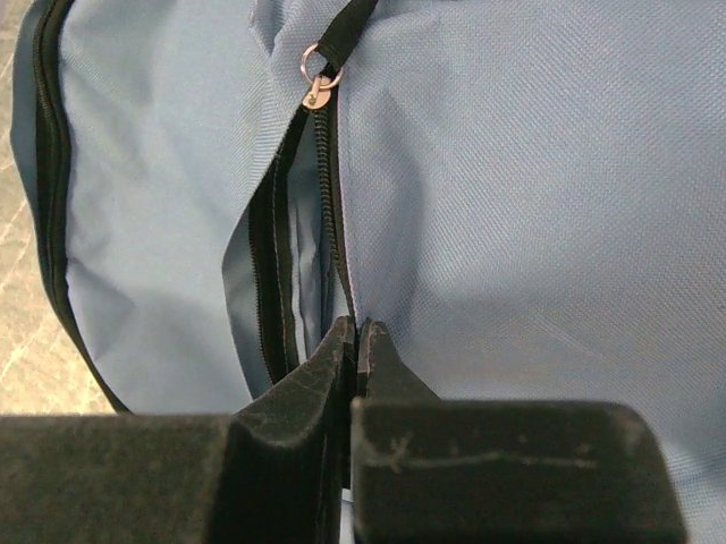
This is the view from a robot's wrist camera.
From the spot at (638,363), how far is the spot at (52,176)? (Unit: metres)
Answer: Around 0.29 metres
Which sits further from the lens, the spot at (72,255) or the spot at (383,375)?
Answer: The spot at (72,255)
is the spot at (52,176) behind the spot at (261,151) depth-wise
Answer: Yep
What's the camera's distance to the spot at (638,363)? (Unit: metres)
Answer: Around 0.15 metres
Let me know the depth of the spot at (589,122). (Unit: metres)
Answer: Around 0.15 metres
